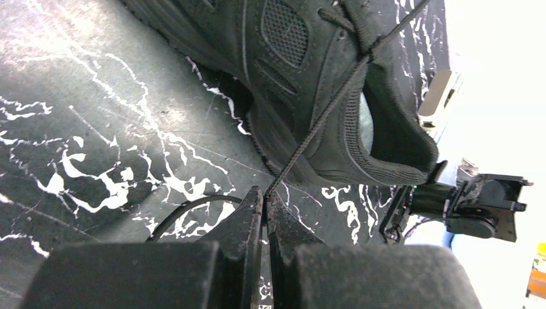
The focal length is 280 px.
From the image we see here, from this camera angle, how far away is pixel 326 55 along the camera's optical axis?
134 mm

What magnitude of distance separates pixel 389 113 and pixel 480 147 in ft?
2.112

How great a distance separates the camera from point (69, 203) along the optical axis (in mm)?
143

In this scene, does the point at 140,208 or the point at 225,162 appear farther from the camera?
the point at 225,162

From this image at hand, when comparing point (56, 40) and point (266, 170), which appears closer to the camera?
point (56, 40)

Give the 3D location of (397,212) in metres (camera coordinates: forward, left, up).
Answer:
(0.447, -0.208, -0.088)

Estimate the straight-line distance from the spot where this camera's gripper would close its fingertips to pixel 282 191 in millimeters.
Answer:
109

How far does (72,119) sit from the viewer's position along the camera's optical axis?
13.8 centimetres

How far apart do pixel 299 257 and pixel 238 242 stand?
46mm

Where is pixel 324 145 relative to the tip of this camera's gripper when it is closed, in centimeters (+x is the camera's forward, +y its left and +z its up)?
(2.2, -3.7, 2.5)

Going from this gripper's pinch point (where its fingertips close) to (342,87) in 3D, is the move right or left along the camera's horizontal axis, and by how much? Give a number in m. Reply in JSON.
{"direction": "right", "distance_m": 0.040}

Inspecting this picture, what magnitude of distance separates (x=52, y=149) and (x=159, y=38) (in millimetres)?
81

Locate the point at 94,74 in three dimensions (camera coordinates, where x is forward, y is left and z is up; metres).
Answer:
(0.141, 0.089, 0.042)

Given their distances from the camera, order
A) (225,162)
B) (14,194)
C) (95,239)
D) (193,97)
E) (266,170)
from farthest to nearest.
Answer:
(266,170), (225,162), (193,97), (95,239), (14,194)

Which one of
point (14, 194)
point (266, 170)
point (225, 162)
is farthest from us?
point (266, 170)

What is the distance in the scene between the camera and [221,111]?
197 mm

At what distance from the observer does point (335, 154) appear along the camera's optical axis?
0.174 m

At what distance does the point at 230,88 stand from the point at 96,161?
0.097 metres

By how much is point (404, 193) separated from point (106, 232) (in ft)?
1.418

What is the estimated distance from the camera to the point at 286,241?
7.6 centimetres

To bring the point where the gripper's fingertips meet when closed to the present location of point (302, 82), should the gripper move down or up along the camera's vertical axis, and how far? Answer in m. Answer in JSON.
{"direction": "up", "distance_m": 0.056}

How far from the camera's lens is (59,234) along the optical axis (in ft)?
0.468

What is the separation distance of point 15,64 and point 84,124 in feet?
0.117

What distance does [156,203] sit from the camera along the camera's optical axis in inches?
6.92

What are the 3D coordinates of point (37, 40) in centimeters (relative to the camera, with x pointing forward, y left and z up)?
(12.4, 10.4, 5.3)

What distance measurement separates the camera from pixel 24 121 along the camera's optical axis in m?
0.126
